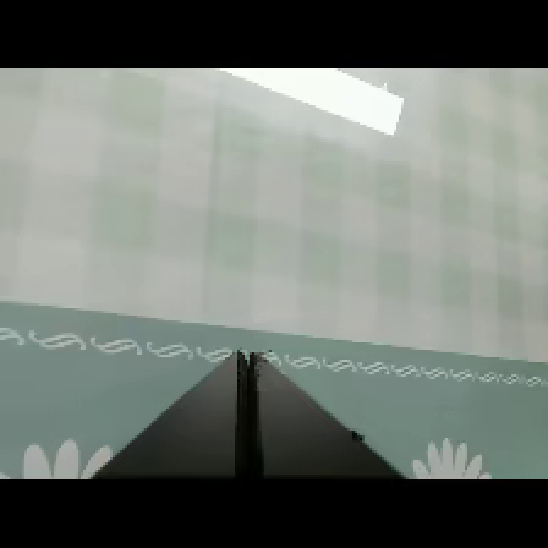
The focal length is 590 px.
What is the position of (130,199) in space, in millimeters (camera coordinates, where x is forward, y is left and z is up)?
(370, 78, 53)

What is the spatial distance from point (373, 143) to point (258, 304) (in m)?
0.188

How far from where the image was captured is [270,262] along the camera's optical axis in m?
0.422

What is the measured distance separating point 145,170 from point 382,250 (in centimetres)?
21.1

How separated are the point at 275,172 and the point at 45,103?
0.166 meters

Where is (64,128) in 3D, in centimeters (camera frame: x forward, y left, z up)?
(35.4, 11.5, 9.4)

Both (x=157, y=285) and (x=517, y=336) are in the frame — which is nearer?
(x=157, y=285)

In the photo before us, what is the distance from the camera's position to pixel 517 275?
581 millimetres

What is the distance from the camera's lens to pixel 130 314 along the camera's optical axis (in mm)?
359

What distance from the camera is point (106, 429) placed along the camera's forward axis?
0.339 metres

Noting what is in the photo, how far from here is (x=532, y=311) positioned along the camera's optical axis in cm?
58.4

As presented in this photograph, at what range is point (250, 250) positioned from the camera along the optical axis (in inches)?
16.29

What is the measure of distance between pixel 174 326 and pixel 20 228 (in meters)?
0.108

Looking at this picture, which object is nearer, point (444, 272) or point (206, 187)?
point (206, 187)

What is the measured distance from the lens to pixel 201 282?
1.275 ft

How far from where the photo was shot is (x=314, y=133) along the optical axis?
46.4 centimetres

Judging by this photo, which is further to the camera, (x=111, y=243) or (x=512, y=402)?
(x=512, y=402)

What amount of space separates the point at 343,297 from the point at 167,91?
19.8 centimetres

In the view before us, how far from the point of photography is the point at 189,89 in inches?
16.01

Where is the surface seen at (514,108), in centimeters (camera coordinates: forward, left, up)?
(62.6, -27.6, 18.6)

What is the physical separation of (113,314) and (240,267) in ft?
0.319
